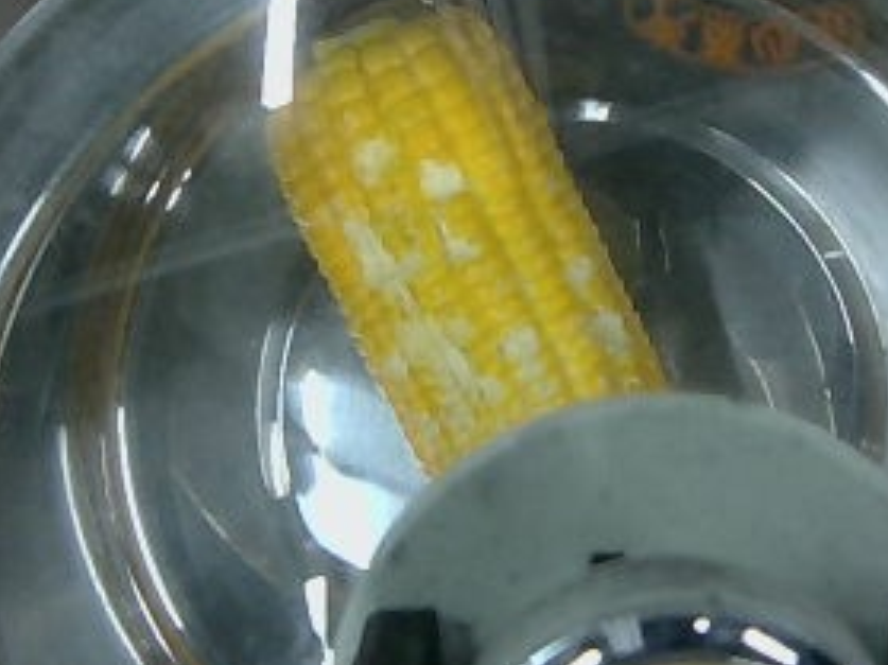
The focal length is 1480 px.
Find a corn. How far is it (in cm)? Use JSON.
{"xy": [424, 176], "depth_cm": 25.3}
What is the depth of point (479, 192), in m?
0.255
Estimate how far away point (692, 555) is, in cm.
14.3
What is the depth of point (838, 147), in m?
0.265
